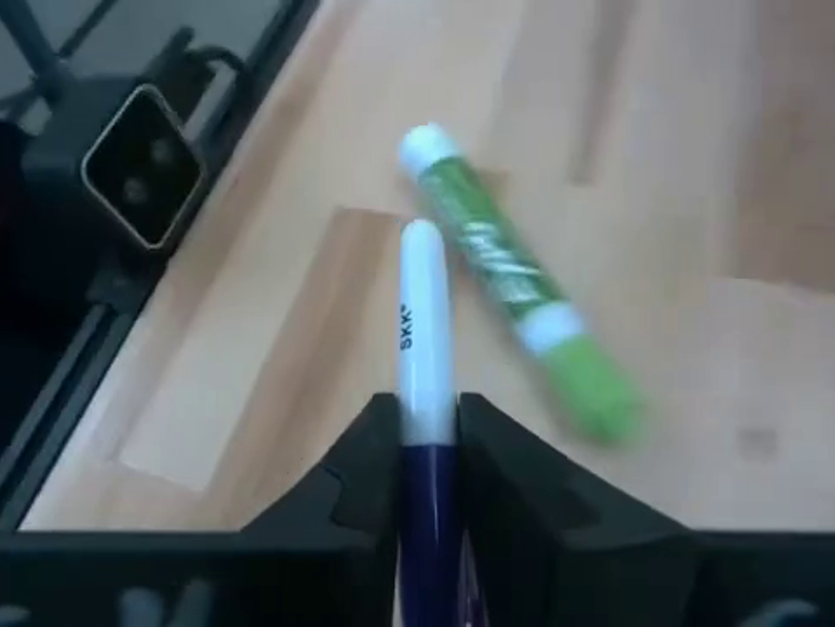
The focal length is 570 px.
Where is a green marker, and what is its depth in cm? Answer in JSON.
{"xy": [590, 384], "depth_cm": 14.6}
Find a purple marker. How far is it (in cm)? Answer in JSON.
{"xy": [428, 397], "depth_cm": 9.7}
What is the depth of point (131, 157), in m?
0.18
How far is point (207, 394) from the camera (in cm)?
18.0
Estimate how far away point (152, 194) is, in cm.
19.5
